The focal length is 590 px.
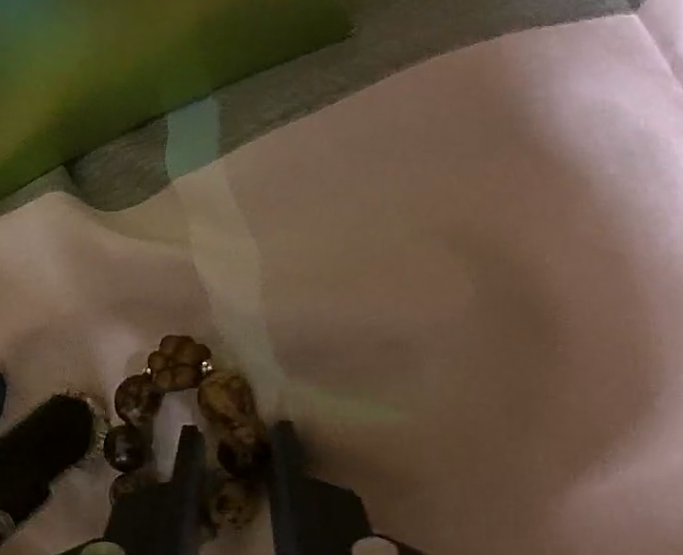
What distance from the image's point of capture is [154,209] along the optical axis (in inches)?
5.37

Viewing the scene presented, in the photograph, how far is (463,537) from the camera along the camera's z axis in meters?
0.104

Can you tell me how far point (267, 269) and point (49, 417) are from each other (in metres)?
0.061

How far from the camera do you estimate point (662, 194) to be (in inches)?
4.00

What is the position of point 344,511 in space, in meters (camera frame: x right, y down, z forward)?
(0.001, 0.038, 0.090)

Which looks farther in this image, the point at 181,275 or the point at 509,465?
the point at 181,275

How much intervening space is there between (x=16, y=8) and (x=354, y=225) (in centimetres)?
8.0

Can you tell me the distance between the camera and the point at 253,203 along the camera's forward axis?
128 millimetres

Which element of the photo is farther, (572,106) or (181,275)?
(181,275)

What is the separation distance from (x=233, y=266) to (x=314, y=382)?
0.103ft

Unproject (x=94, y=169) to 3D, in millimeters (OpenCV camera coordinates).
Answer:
(-65, -30, 145)

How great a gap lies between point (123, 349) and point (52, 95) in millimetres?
63

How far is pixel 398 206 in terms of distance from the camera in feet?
0.388

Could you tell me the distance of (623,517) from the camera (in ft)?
0.312

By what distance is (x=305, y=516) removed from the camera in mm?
87

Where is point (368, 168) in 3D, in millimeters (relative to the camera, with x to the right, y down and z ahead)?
(6, -23, 121)

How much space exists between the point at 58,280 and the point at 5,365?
3.2 cm

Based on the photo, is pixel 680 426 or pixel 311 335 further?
pixel 311 335

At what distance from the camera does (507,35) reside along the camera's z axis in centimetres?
11.6

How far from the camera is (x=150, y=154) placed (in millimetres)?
140
